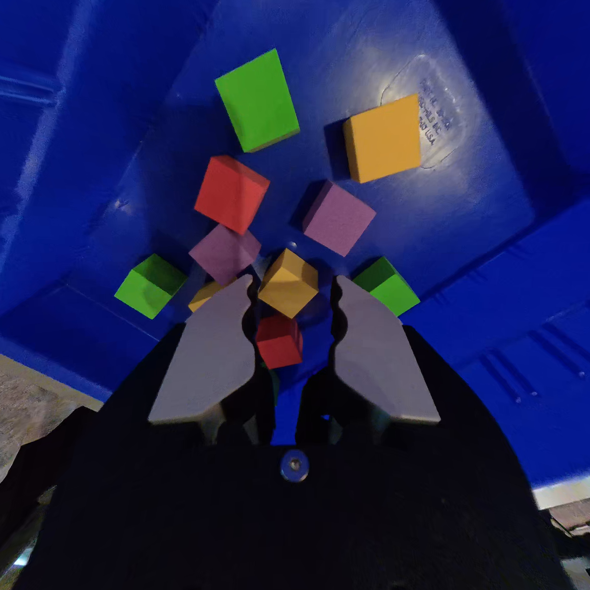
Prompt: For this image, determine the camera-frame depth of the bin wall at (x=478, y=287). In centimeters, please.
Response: 14.5 cm, roughly.

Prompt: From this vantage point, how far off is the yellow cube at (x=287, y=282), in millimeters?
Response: It's 133 mm away.

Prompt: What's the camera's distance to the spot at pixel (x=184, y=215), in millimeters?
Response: 144 mm, roughly.

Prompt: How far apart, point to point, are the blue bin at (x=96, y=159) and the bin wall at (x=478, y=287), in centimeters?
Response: 20.6 cm

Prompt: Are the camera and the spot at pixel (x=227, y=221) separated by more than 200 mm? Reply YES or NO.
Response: NO

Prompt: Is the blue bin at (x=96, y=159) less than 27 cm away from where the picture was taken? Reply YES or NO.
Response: YES

